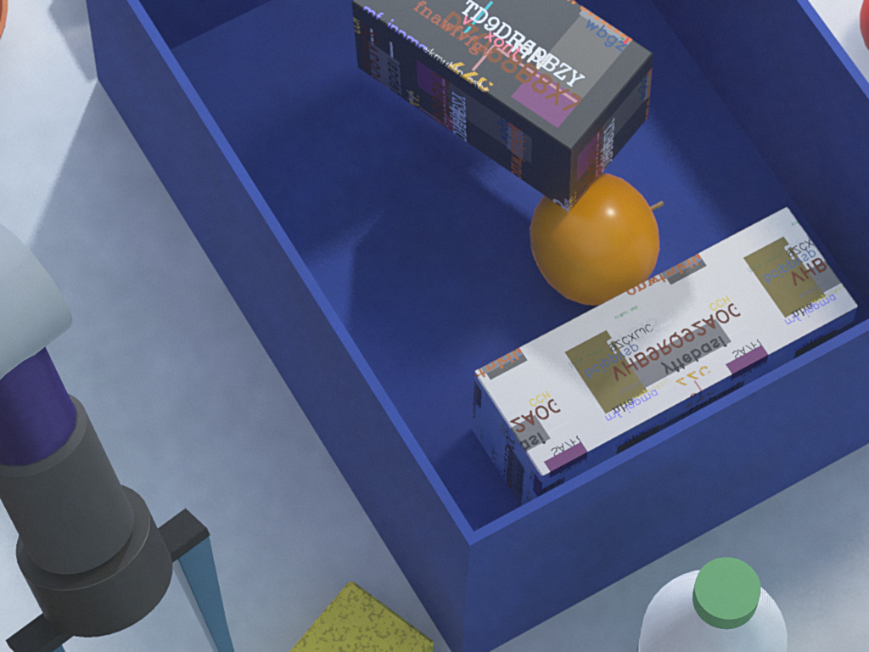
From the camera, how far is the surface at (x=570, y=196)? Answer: 172 centimeters.
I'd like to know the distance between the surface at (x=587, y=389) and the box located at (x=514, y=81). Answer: 16 centimeters.
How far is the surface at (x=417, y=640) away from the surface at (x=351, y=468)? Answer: 10 centimeters.
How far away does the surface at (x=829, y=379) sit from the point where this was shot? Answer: 163 centimeters.
